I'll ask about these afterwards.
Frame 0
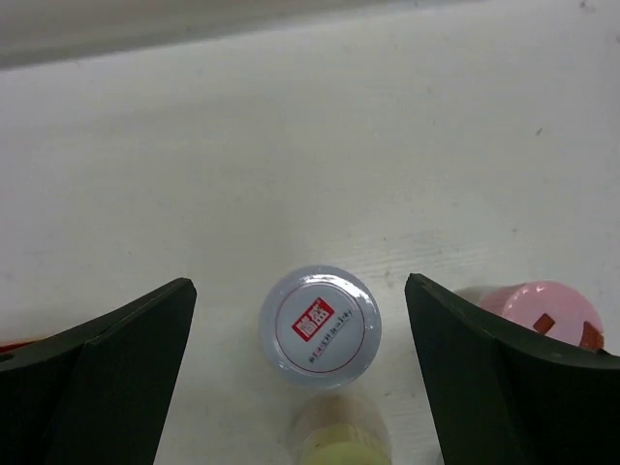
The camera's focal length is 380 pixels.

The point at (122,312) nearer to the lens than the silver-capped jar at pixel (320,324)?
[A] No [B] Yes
B
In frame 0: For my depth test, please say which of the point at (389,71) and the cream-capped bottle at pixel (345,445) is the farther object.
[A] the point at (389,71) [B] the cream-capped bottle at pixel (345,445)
A
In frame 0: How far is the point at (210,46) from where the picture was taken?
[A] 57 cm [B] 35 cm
B
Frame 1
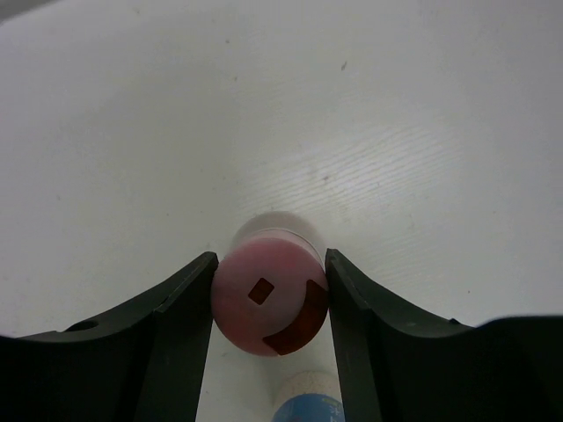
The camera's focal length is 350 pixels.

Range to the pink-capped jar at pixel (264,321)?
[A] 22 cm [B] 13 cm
B
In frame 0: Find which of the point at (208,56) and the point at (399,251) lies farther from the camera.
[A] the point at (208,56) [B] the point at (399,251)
A
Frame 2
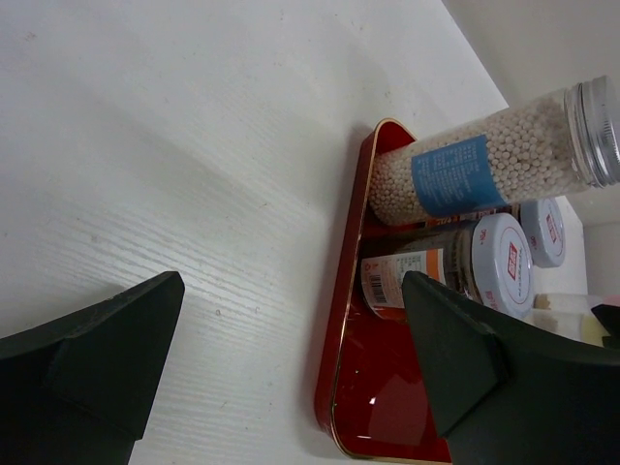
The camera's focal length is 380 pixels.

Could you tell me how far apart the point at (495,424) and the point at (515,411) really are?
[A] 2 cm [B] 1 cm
B
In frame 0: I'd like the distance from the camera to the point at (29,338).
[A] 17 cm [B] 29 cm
B
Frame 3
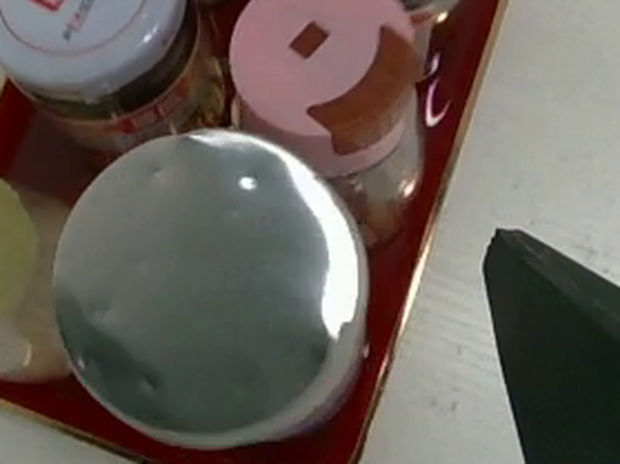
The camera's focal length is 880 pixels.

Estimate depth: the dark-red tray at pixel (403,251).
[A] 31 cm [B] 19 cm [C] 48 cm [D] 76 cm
A
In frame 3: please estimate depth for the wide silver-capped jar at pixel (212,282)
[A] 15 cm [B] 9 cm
A
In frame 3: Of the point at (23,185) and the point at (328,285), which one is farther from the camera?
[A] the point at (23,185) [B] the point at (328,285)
A
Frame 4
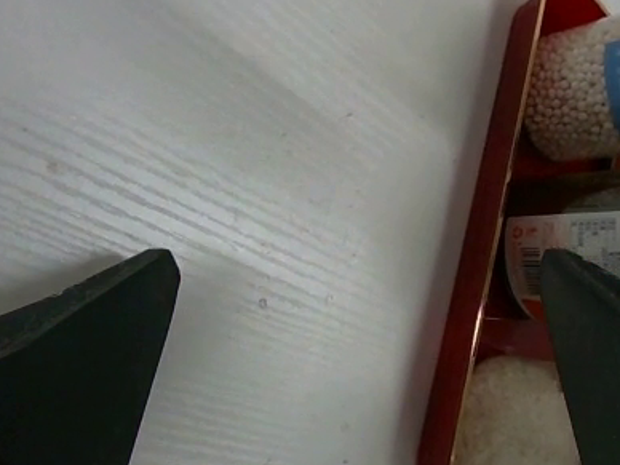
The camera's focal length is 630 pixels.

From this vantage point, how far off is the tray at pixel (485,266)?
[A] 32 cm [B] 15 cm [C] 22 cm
C
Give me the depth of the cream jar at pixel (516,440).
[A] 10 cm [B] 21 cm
B
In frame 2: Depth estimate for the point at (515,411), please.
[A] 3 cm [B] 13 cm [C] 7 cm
C
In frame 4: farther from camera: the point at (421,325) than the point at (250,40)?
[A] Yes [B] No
A
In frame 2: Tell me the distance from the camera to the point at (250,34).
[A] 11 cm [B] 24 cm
B
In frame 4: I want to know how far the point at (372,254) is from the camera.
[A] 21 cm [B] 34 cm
A
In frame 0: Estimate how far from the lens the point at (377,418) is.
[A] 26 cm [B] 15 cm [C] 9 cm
A
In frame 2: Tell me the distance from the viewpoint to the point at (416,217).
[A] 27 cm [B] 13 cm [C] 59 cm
A
